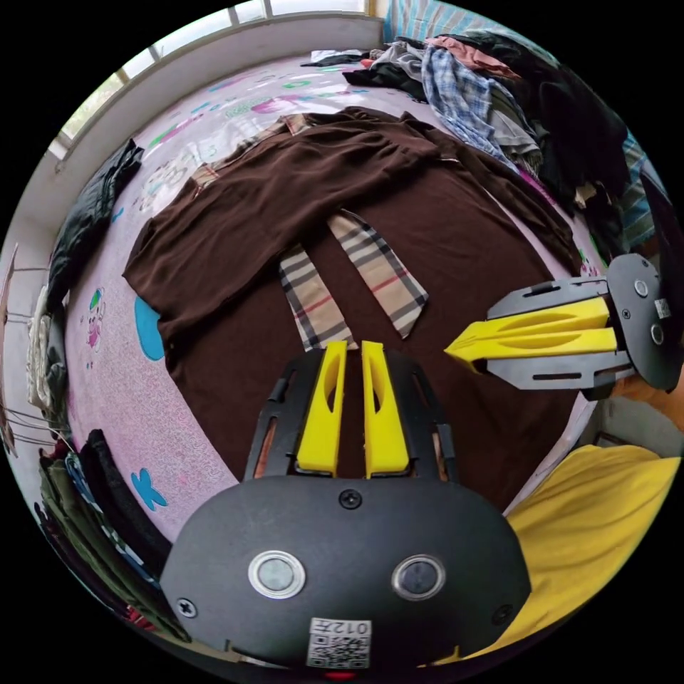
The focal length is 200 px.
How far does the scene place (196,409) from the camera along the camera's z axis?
19.3 centimetres

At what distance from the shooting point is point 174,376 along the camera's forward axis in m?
0.190

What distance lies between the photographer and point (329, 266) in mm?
202

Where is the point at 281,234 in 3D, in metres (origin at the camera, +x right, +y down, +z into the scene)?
(-0.071, -0.127, 0.199)

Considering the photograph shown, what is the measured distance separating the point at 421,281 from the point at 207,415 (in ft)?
0.938

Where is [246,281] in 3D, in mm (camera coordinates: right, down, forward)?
(-109, -73, 201)

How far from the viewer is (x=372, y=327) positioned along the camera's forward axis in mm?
197

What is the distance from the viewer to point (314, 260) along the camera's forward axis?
8.01 inches

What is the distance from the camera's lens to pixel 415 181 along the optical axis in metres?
0.216

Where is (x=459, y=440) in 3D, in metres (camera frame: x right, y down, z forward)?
(0.127, 0.104, 0.184)

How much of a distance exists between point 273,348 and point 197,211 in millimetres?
251

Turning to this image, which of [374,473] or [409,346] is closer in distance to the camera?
[374,473]

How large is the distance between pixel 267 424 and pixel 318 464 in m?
0.027

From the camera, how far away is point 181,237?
0.694 feet

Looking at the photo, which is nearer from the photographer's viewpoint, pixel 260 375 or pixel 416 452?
pixel 416 452

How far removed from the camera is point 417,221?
0.692 ft

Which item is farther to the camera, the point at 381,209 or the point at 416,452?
the point at 381,209

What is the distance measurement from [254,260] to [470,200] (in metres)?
0.318

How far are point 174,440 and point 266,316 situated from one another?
218mm

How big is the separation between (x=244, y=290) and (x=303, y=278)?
6.9cm

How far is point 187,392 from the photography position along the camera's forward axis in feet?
0.636
